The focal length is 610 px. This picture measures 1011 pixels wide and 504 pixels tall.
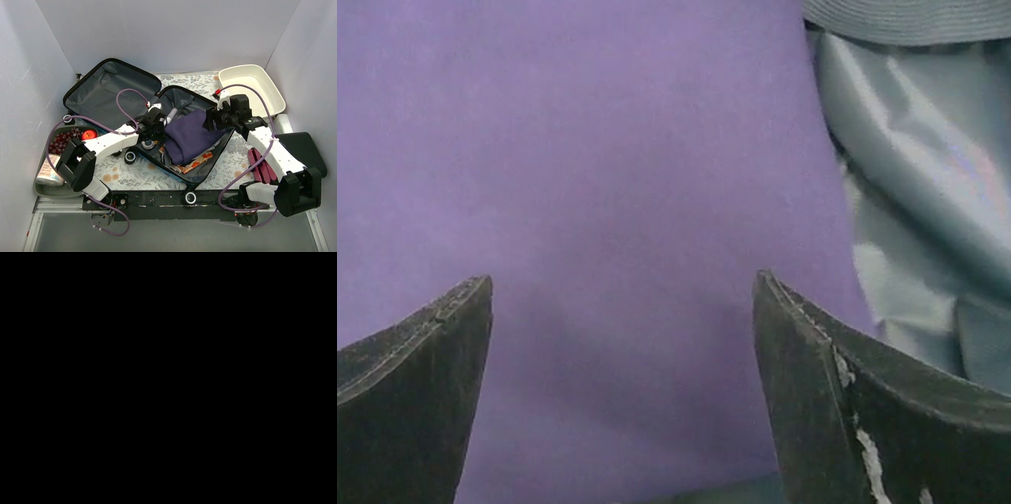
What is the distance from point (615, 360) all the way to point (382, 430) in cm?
10.9

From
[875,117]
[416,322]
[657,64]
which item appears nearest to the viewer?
[416,322]

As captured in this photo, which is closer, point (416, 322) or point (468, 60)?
point (416, 322)

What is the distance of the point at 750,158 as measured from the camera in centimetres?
18.6

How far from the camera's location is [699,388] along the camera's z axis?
0.191 meters

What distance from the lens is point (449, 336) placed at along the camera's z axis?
113mm

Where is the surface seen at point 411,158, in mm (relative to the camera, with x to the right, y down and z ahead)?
(-86, -30, 189)

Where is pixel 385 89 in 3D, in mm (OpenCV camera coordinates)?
(-95, -54, 189)

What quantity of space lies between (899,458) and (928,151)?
0.170m

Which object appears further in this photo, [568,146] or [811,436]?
[568,146]

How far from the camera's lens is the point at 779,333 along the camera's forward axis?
127 mm

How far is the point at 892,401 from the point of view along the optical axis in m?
0.077

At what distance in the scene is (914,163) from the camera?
8.66 inches

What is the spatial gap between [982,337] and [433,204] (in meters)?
0.203

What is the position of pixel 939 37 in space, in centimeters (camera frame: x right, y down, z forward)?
(9.0, -7.3, 20.7)

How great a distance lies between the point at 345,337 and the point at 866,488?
165 millimetres

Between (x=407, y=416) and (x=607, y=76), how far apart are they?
0.127 metres

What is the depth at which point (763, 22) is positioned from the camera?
0.191 metres

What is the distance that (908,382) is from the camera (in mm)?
86

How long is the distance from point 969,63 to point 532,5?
0.487 ft

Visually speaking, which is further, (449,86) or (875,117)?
(875,117)

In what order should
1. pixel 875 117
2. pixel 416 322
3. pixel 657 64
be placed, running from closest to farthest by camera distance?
pixel 416 322 < pixel 657 64 < pixel 875 117

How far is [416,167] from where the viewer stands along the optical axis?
0.189 m
